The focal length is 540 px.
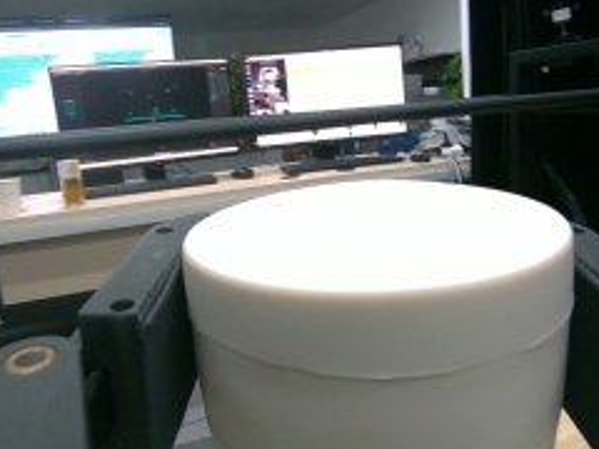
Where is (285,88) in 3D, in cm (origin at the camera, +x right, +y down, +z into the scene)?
(-4.4, -44.6, 177.3)

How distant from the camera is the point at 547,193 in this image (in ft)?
4.22

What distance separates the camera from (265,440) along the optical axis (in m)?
0.07

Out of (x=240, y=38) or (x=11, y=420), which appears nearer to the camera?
(x=11, y=420)

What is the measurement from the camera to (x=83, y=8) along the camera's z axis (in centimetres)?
545.7

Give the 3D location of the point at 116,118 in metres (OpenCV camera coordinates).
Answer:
(-0.581, -0.338, 1.738)

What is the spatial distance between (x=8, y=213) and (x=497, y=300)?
1.45 m

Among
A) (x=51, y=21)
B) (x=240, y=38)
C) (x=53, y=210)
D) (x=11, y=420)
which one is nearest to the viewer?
(x=11, y=420)

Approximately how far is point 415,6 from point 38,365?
609.6 centimetres

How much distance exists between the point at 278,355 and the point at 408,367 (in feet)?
0.05

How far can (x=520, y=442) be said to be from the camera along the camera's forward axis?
68 millimetres

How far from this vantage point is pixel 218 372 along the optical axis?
7.3 centimetres

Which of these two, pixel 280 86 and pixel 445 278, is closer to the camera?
pixel 445 278

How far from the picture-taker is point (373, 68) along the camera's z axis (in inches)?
70.09

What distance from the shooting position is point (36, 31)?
4077mm

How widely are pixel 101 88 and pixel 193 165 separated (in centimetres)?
37.1

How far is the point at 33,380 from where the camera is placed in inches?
2.54

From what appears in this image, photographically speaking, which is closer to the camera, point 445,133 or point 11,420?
point 11,420

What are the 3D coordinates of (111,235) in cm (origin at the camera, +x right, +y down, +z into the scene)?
(-46.4, 2.7, 135.7)

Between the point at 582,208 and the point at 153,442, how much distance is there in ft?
4.51

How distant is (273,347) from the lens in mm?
64

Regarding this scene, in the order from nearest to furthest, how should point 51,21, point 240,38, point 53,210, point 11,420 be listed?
point 11,420
point 53,210
point 51,21
point 240,38
